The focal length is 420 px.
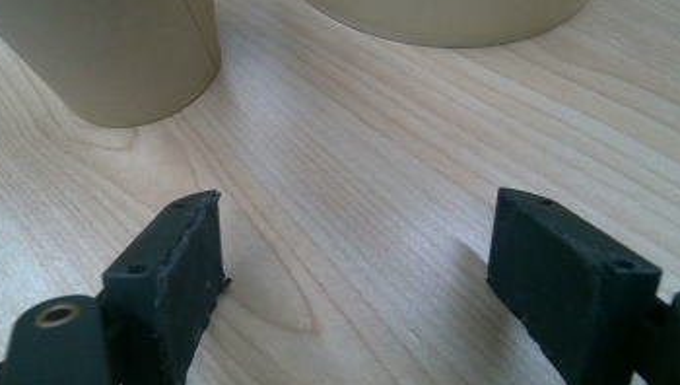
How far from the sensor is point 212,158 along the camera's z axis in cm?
12.1

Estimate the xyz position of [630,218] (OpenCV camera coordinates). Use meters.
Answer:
(0.078, 0.007, 0.116)

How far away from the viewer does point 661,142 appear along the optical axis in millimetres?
129

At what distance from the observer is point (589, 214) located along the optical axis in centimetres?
11.7

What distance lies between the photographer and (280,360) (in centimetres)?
9.5

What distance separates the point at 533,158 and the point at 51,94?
15.1 centimetres

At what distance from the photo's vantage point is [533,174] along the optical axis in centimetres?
12.3

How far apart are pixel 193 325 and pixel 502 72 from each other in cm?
12.3

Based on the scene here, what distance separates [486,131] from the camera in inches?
5.10

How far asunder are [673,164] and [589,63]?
0.042m

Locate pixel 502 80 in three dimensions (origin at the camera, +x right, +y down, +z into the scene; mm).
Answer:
(53, -37, 140)

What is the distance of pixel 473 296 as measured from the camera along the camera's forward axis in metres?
0.104

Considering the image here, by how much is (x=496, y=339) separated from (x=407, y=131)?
6.2 cm

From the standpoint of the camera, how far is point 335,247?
109mm

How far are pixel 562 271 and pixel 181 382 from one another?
0.062m

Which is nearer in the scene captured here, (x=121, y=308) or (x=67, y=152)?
(x=121, y=308)

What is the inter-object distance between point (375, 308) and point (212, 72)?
0.089 metres

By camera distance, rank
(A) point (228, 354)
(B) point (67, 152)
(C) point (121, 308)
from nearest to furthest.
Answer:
(C) point (121, 308) < (A) point (228, 354) < (B) point (67, 152)

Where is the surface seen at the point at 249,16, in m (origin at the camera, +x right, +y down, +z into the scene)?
(-0.033, -0.065, 0.152)

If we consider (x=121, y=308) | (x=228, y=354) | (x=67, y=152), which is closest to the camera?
(x=121, y=308)

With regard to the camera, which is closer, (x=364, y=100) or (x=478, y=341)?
(x=478, y=341)

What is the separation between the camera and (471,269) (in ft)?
0.354

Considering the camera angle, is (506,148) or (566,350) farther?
(506,148)
